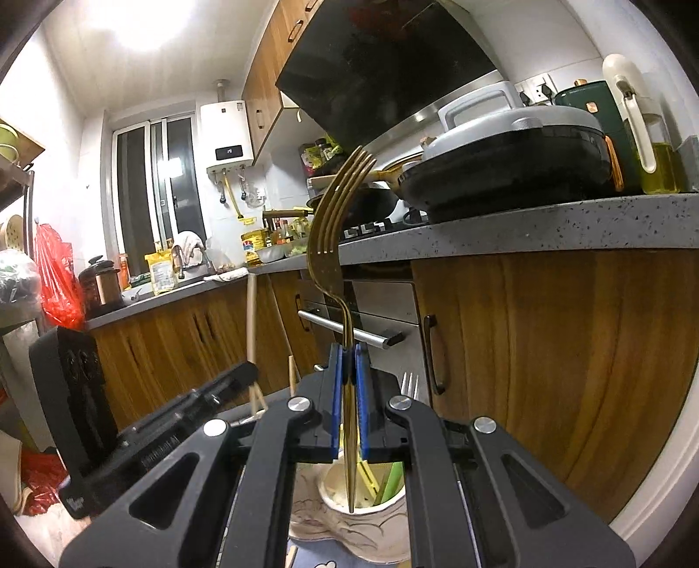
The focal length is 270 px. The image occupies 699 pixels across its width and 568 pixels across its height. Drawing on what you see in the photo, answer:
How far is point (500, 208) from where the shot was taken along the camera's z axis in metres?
0.247

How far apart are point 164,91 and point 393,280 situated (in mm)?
2294

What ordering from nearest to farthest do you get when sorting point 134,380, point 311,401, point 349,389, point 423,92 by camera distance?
point 311,401, point 349,389, point 423,92, point 134,380

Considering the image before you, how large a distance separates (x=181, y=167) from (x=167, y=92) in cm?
69.6

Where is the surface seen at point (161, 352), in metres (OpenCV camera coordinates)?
(-0.934, 0.335, 1.100)

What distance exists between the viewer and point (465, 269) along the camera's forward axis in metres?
0.332

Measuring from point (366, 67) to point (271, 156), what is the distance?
3.463ft

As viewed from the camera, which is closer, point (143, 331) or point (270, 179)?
point (143, 331)

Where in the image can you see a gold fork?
(337, 227)

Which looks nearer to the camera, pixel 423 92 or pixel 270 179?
pixel 423 92

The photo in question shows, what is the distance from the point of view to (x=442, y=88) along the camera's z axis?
69.3 cm

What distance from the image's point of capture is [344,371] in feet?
0.373

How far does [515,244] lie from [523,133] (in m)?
0.114

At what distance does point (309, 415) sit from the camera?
7.5 cm

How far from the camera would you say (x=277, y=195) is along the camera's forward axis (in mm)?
1690

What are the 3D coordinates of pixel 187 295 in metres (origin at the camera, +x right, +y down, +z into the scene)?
(-0.775, 0.044, 1.147)

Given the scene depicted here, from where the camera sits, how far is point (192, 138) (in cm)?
169.7

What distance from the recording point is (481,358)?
0.343 m
